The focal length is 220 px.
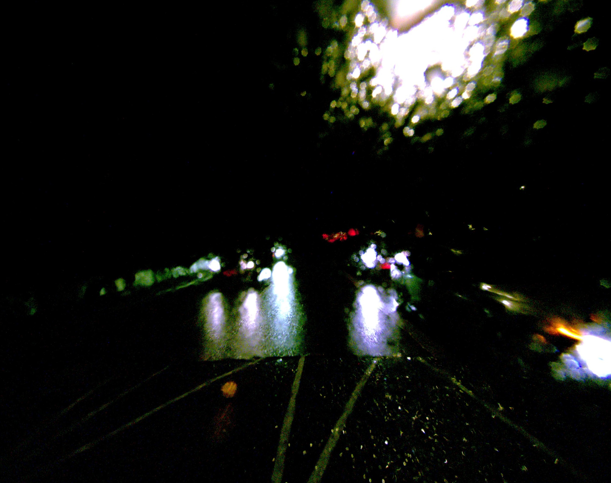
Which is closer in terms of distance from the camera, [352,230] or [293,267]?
[293,267]

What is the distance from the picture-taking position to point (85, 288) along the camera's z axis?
5.84m

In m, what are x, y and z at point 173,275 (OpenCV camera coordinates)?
(-5.68, 1.46, 9.53)

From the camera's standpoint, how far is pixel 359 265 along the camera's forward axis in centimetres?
902

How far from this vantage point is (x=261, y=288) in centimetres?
844

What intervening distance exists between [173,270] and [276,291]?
514 cm

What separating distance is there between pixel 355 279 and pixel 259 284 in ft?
13.1

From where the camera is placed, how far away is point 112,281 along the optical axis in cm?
668

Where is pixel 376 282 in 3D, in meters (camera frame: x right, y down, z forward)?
(2.75, 1.60, 8.62)

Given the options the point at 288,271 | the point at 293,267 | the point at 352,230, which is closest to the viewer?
the point at 288,271

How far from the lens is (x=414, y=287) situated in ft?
14.1

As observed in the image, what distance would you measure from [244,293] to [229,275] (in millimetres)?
1034

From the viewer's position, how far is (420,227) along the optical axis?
3036 cm

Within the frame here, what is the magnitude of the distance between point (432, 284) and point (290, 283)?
240 inches

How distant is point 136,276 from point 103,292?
1269 mm

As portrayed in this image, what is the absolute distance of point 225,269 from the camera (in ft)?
26.9

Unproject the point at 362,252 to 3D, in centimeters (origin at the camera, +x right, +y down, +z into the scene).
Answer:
(247, 48, 977)

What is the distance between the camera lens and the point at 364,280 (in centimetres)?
923

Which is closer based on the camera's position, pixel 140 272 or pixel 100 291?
pixel 100 291

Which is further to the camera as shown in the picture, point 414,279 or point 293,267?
point 293,267

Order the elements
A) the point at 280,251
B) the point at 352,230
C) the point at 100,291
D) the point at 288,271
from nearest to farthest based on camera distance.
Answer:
the point at 100,291 → the point at 288,271 → the point at 280,251 → the point at 352,230

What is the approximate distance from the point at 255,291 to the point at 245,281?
0.78 meters

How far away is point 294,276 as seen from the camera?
11.0 m
